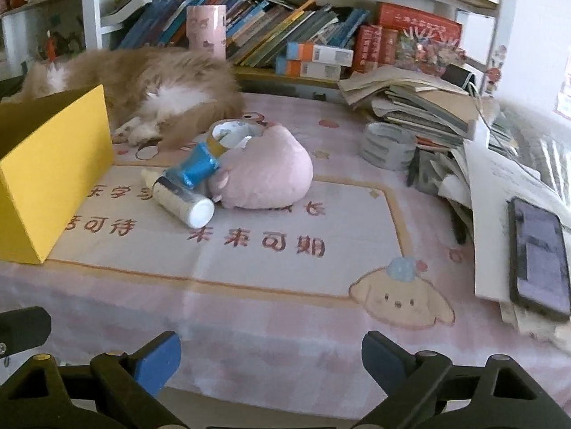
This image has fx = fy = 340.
Considering only the white bottle at (191,207) and the furry tan-and-white cat, is the furry tan-and-white cat in the foreground or the background?
Answer:
the background
After exchanging the positions of the furry tan-and-white cat and the white bottle at (191,207), would the camera see the white bottle at (191,207) as the more distant of the two?
Answer:
yes
To drag a selection box from the center of the white bottle at (191,207) to the center of the furry tan-and-white cat in top-origin pixel coordinates, would the y displacement be negative or positive?
Answer:
negative
Between the yellow box at (6,180) and the image centre, which has the smaller pixel x-coordinate, the object or the centre?
Answer:
the object
If this photo were printed across a two-page spread, which page would the yellow box at (6,180) be on, left or right?
Answer:
left
If the furry tan-and-white cat is going to bump into the pink plush toy by moving sideways, it has to move which way in the picture, left or right?
Answer:
right
